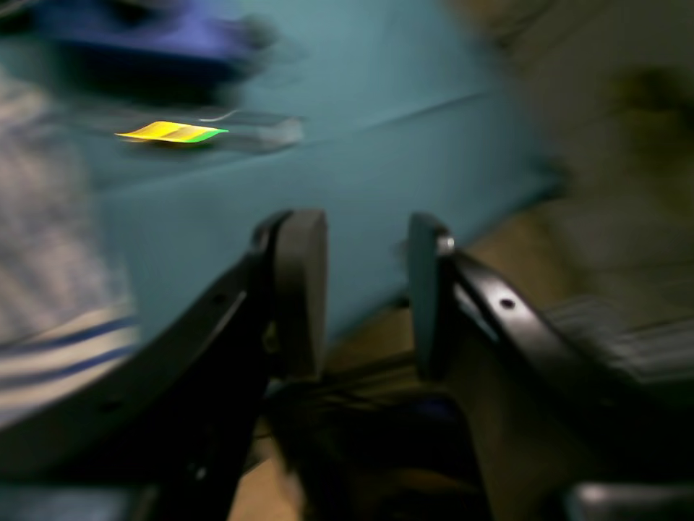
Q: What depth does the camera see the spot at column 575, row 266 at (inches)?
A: About 58.7in
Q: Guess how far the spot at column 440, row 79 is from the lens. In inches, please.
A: About 23.5in
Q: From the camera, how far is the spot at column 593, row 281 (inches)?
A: About 57.6in
